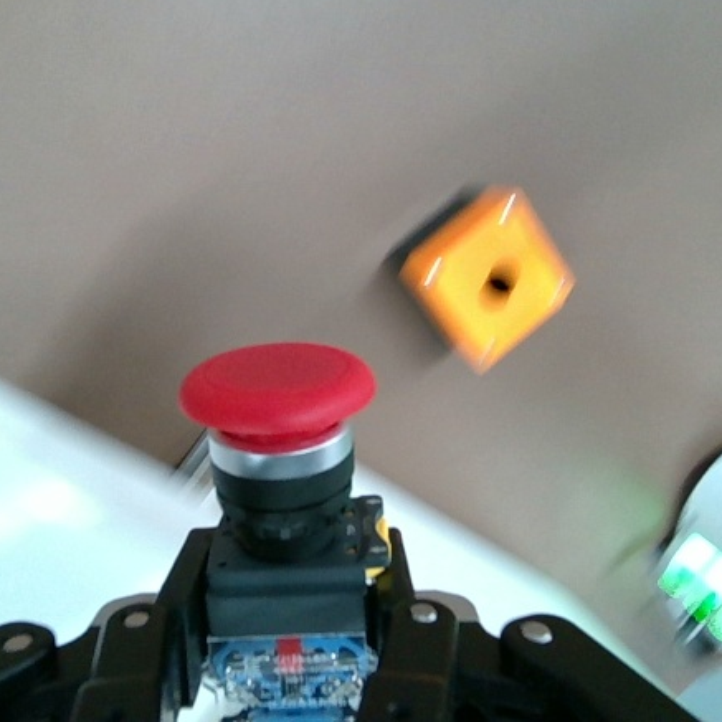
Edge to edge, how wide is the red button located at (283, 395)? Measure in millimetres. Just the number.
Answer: 38
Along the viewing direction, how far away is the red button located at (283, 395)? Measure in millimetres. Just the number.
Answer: 123
